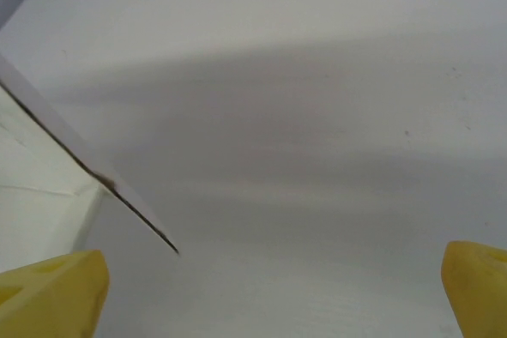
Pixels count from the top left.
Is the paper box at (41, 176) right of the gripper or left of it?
Left.

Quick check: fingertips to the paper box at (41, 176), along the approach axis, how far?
Approx. 246 mm.

